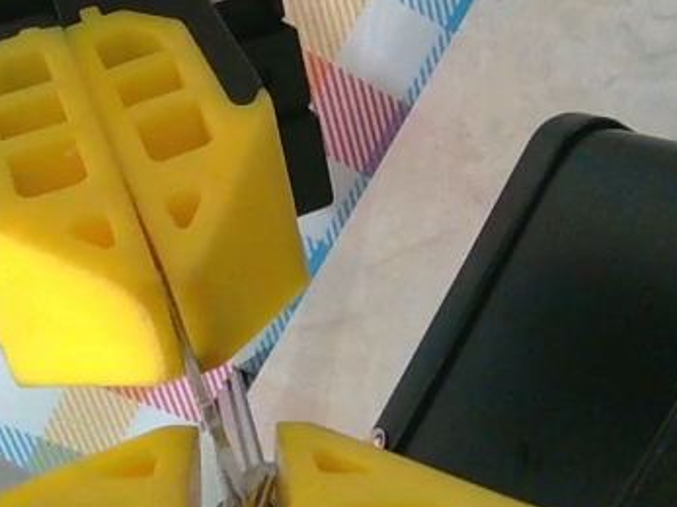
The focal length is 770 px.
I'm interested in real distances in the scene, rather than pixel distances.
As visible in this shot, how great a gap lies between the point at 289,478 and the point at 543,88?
1.777 ft

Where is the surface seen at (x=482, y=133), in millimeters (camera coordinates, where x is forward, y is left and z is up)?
(623, -113, 96)

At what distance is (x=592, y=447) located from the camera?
18.2 cm

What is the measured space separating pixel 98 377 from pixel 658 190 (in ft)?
0.485

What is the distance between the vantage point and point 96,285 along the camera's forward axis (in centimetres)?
9.0

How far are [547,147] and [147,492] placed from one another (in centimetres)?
18.2

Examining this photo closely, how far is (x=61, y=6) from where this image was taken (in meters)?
0.127

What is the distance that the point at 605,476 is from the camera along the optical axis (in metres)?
0.176

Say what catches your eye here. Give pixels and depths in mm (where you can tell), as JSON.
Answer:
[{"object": "box", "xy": [670, 346], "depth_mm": 176}, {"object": "key", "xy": [217, 433]}]

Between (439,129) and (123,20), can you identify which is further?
(439,129)

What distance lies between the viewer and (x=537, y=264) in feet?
0.718

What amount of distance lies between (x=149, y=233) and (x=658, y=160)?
0.488 ft

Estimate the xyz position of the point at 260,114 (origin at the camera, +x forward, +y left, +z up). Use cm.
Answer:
(10.8, 1.1, 2.0)

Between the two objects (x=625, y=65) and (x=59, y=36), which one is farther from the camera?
(x=625, y=65)

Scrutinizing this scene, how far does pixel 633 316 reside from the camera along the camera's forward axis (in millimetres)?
187

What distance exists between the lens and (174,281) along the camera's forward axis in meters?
0.089

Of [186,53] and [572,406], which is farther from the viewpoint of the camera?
[572,406]

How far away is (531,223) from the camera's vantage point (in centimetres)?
22.7
